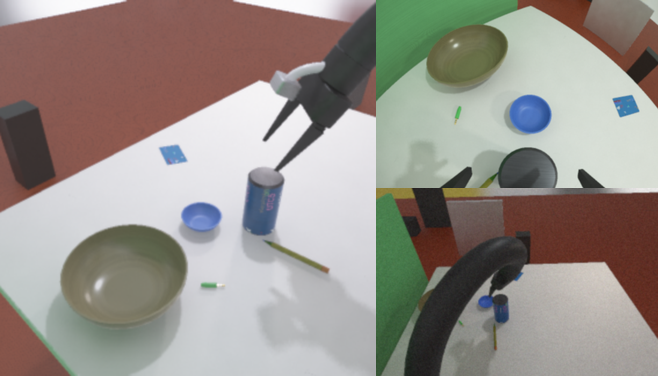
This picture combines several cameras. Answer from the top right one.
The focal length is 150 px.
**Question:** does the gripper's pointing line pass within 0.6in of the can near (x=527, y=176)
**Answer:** No

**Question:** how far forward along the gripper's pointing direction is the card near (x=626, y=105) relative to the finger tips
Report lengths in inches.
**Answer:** Approx. 9.3in.

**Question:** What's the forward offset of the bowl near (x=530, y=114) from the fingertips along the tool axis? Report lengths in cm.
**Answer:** 20.3cm from the fingertips.

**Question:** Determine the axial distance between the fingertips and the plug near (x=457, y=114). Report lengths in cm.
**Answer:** 18.7cm from the fingertips.

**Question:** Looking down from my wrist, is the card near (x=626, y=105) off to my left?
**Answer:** No

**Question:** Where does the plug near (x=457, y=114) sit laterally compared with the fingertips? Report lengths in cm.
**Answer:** 14.2cm to the left, roughly.

